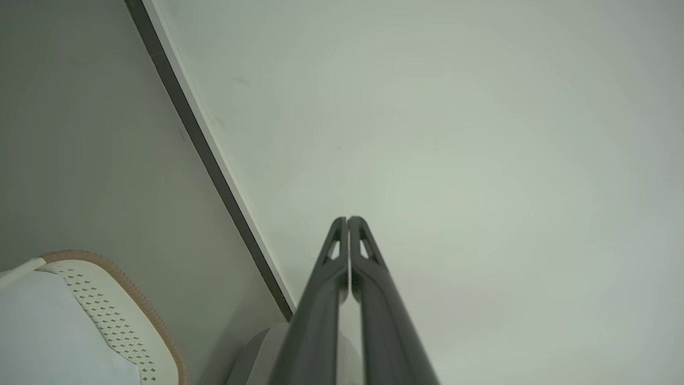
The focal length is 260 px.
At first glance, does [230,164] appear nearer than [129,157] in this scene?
No

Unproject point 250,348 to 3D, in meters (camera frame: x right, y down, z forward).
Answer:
(-0.268, 0.420, 0.745)

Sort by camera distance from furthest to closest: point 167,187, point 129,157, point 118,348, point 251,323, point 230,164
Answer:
point 251,323, point 230,164, point 167,187, point 129,157, point 118,348

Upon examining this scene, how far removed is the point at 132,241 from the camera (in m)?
0.50

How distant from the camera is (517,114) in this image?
57.1 cm

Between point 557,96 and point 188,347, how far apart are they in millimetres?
991

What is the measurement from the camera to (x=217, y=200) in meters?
0.75

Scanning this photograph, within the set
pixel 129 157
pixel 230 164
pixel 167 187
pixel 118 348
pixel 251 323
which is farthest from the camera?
pixel 251 323

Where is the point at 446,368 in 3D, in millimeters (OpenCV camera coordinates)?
(430, 680, 1056)

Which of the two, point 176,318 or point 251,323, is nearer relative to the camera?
point 176,318

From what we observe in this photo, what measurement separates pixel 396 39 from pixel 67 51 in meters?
0.61

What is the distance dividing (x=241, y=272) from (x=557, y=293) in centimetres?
100.5

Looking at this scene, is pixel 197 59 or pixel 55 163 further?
pixel 197 59

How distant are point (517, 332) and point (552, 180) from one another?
60.0 cm

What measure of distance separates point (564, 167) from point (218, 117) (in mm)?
863

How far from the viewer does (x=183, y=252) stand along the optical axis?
2.005 feet

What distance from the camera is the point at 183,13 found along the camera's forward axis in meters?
0.54

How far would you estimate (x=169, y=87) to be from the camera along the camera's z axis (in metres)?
0.62

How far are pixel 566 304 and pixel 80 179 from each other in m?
1.31

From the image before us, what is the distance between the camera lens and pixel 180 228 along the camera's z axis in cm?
61.6

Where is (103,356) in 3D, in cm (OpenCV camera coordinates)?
(-36.8, 23.4, 37.5)

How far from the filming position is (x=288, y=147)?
0.67 meters

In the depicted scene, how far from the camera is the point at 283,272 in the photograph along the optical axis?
0.90 metres
